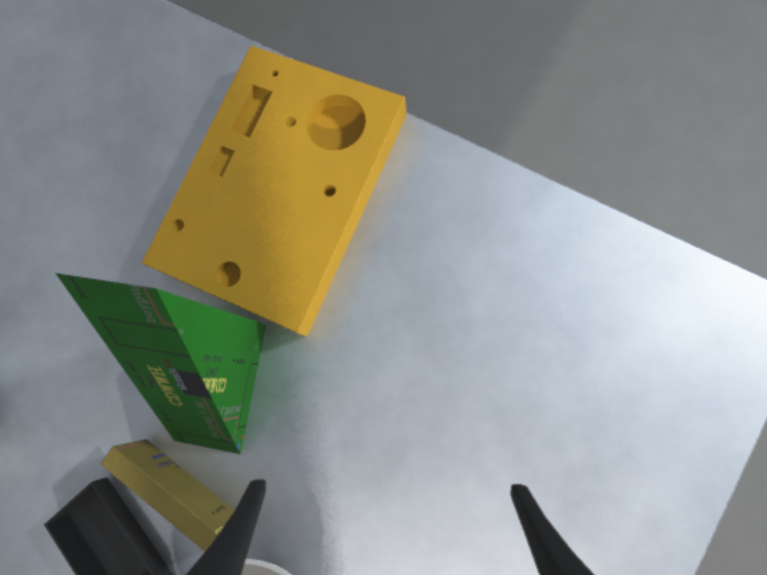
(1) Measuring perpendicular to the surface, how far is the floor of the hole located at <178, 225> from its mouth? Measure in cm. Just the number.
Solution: 0.5
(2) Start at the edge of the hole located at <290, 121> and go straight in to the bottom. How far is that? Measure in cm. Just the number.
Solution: 0.4
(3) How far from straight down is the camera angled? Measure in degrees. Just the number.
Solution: 11
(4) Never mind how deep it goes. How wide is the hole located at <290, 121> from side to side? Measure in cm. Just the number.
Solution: 0.9
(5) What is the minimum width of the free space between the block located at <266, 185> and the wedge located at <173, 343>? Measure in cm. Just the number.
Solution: 0.5
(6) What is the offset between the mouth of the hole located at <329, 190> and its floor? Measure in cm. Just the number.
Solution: 1.1
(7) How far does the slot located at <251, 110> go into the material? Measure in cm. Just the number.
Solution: 0.9
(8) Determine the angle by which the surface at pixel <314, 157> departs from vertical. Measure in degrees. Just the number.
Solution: 90
